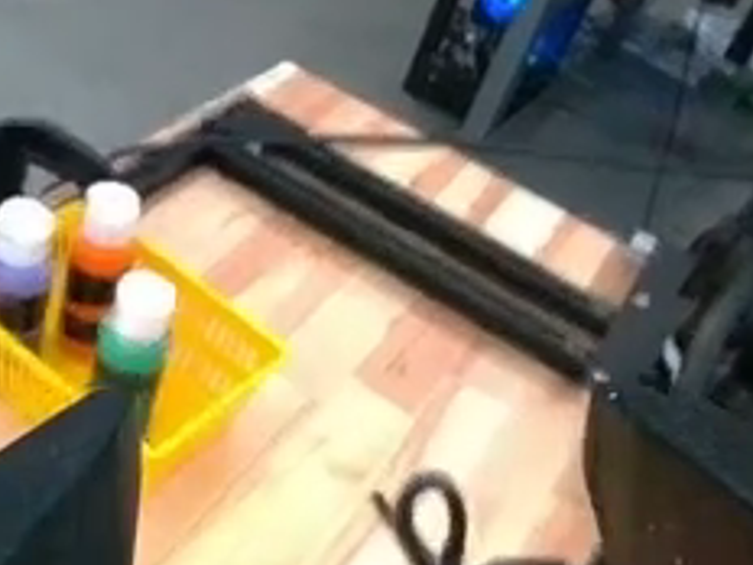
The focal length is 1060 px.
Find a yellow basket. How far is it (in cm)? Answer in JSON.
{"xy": [225, 358], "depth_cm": 56.7}
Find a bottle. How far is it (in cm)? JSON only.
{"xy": [24, 228], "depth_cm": 50.0}
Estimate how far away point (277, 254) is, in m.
0.704
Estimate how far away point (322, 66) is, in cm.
279.5
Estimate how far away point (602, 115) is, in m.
2.593
